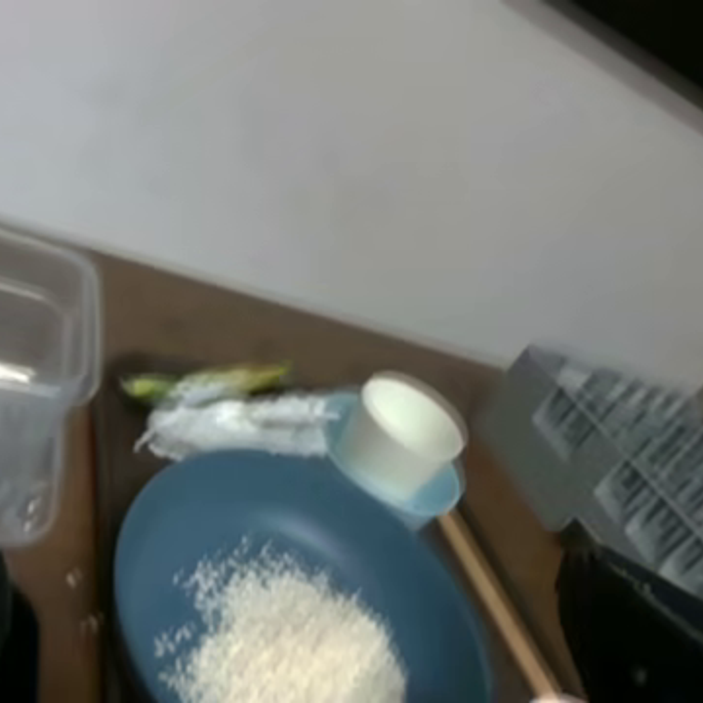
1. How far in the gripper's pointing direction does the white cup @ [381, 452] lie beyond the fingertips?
263 mm more.
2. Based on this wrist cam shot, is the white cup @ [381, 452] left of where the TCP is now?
No
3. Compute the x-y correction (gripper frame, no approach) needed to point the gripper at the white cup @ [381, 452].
The gripper should go 62 mm to the right and 161 mm down.
